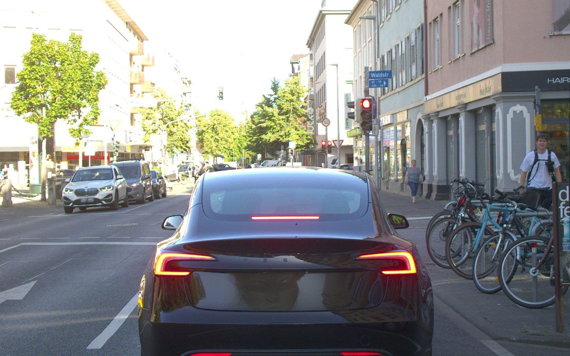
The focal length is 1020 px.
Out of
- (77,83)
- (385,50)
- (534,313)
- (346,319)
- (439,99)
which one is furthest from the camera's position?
(385,50)

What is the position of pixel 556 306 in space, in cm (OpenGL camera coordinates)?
(266, -128, -987)

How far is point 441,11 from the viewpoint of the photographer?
38.3 meters

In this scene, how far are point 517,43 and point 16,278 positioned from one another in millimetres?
17505

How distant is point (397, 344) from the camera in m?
5.66

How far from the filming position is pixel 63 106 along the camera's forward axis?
44120 millimetres

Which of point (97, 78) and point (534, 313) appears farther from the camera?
point (97, 78)

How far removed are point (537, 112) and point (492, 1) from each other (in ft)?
13.7

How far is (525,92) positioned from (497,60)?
93.2 inches

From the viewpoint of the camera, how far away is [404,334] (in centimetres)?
571

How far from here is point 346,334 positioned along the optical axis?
567 centimetres

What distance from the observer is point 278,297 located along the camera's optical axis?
5.72 meters

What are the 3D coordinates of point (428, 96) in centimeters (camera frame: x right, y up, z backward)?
(595, 315, -4154)

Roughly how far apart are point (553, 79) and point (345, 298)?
881 inches

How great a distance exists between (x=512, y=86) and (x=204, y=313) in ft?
74.2

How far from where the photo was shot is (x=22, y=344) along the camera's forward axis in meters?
8.56

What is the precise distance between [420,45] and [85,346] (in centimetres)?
3604

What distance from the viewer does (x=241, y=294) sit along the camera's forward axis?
5.60m

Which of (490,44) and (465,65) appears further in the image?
(465,65)

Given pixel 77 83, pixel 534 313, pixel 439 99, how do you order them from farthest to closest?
pixel 77 83, pixel 439 99, pixel 534 313

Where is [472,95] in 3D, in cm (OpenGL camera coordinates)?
(601, 251, -3227)

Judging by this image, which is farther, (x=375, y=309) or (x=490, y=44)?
(x=490, y=44)

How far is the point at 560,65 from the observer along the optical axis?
26.7 metres
